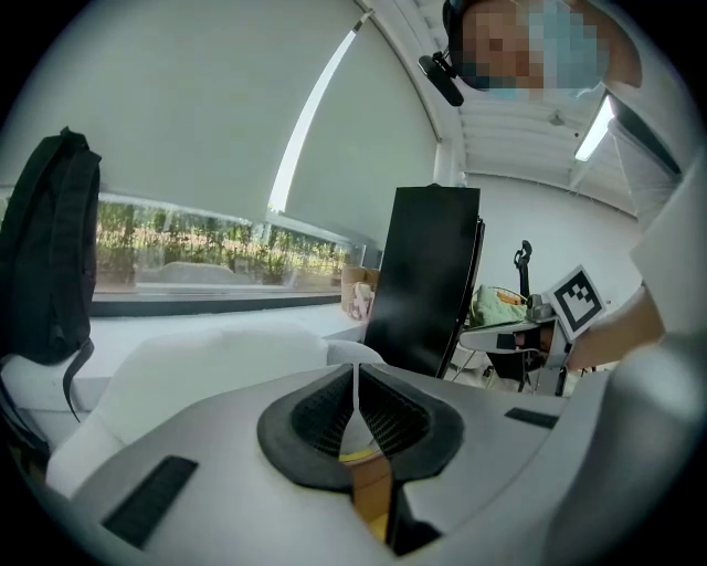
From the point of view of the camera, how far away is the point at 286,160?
53.2 cm

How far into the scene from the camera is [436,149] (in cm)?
172.2

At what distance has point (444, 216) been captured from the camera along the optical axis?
56.3cm

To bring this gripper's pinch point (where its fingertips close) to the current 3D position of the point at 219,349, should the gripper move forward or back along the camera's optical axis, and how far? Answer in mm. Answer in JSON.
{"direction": "forward", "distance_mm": 127}

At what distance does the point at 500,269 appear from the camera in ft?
6.846

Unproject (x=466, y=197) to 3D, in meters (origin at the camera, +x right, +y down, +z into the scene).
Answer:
(0.424, -0.312, 0.512)

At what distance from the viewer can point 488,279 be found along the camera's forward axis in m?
2.198

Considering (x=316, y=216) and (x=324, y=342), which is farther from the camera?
(x=316, y=216)

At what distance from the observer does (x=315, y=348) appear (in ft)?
1.300

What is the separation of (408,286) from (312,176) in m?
0.592

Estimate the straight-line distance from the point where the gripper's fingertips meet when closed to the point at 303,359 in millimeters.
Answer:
301

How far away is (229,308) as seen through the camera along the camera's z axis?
0.546 meters

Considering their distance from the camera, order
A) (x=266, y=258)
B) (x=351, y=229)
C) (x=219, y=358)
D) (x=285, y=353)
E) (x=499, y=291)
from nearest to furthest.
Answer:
1. (x=219, y=358)
2. (x=285, y=353)
3. (x=266, y=258)
4. (x=351, y=229)
5. (x=499, y=291)

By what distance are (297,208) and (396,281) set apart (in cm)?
48.9

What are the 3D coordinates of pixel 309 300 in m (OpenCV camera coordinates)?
(-0.229, 0.102, 0.870)

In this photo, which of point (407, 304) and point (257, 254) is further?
point (257, 254)

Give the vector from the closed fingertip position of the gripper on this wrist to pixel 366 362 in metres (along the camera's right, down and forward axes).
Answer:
(0.031, 0.182, 0.344)

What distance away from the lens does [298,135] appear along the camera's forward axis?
516mm

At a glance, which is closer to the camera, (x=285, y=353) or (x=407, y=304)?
(x=285, y=353)

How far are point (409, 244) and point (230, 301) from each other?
0.733 m

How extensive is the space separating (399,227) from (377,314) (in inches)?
15.30

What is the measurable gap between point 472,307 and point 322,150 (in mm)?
1018

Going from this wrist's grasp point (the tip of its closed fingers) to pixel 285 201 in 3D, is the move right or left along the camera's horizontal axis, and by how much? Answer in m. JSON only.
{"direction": "left", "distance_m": 0.255}

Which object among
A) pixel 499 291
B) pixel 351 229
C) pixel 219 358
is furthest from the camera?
pixel 499 291

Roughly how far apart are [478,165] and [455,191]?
2.826 m

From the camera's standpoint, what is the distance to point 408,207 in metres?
0.644

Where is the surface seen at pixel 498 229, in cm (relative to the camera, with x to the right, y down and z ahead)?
(231.5, -82.2, 208.5)
